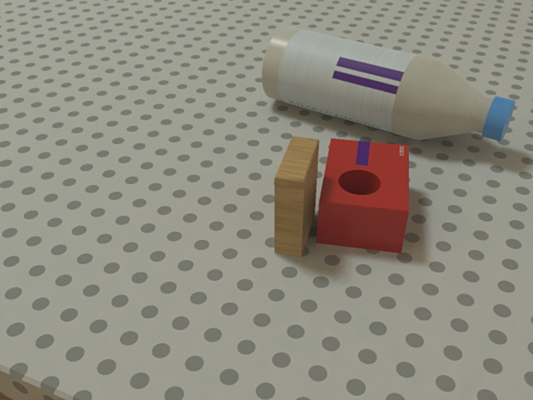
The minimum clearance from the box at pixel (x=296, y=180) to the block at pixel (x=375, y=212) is 4mm.
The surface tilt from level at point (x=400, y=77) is 40°.
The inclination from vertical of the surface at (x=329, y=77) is 25°.
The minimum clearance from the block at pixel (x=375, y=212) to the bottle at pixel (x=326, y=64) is 40mm.
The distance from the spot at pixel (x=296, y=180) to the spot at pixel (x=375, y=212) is 55mm.
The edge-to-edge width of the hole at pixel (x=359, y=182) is 26mm.
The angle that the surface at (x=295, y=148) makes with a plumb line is 90°.
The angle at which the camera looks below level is 38°.
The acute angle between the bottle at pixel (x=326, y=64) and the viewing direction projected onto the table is 59°.
